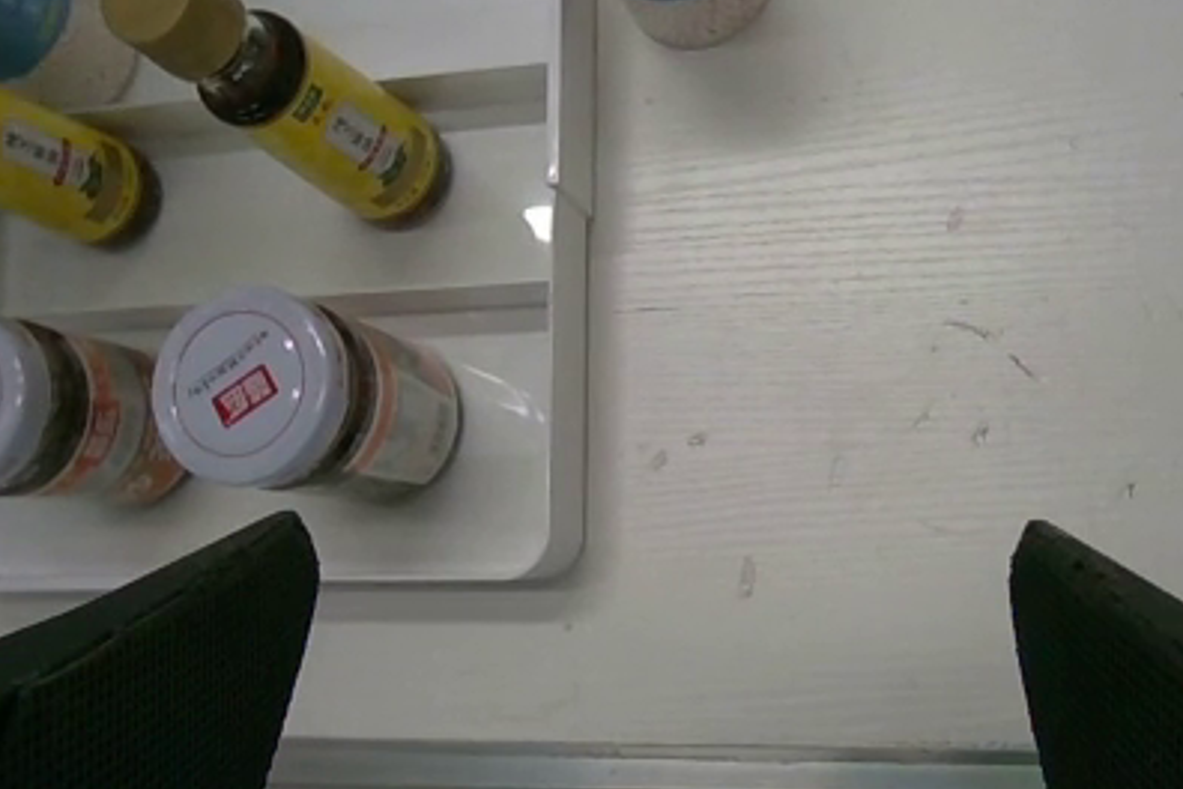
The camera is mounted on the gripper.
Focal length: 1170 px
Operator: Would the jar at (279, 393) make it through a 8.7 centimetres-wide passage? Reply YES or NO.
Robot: YES
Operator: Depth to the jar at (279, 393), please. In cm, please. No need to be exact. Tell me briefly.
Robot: It's roughly 35 centimetres from the lens.
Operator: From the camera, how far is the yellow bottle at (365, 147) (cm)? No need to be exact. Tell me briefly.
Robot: 39 centimetres.
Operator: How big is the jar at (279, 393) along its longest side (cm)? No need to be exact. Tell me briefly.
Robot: I'd say 10 centimetres.
